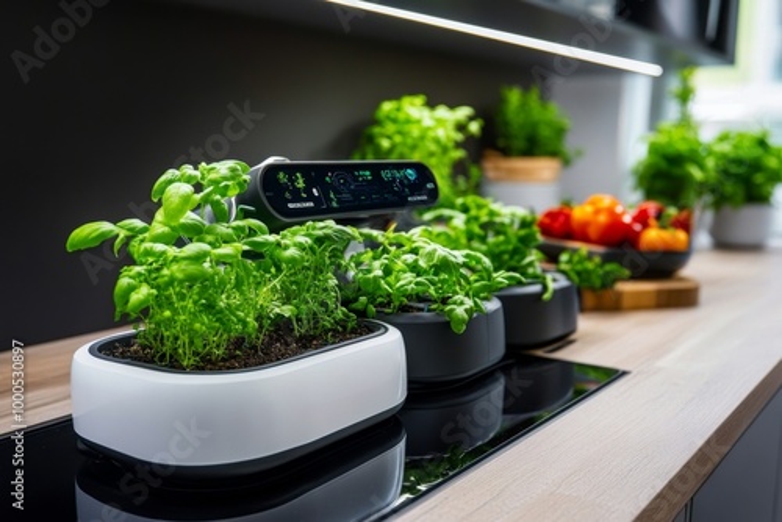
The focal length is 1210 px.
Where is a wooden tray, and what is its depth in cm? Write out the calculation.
Pixel: (643, 294)
Opposite edges: (581, 300), (699, 288)
Size in pixels = √((699 − 581)² + (300 − 288)²) = 119 px
Actual size ≈ 19.1 cm
Depth = focal length × actual size / size in pixels = 1210 × 19.1 / 119 = 194.2 cm
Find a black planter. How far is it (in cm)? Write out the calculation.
Pixel: (448, 344)
Opposite edges: (405, 347), (504, 339)
Size in pixels = √((504 − 405)² + (347 − 339)²) = 99 px
Actual size ≈ 11.8 cm
Depth = focal length × actual size / size in pixels = 1210 × 11.8 / 99 = 144.2 cm
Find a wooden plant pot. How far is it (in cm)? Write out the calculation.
Pixel: (521, 180)
Opposite edges: (484, 174), (559, 186)
Size in pixels = √((559 − 484)² + (186 − 174)²) = 76 px
Actual size ≈ 14.6 cm
Depth = focal length × actual size / size in pixels = 1210 × 14.6 / 76 = 232.4 cm
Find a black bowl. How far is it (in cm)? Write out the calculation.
Pixel: (623, 257)
Opposite edges: (538, 246), (684, 264)
Size in pixels = √((684 − 538)² + (264 − 246)²) = 147 px
Actual size ≈ 24.1 cm
Depth = focal length × actual size / size in pixels = 1210 × 24.1 / 147 = 198.4 cm
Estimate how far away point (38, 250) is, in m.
1.577
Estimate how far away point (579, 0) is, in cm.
178.9
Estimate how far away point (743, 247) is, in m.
2.718
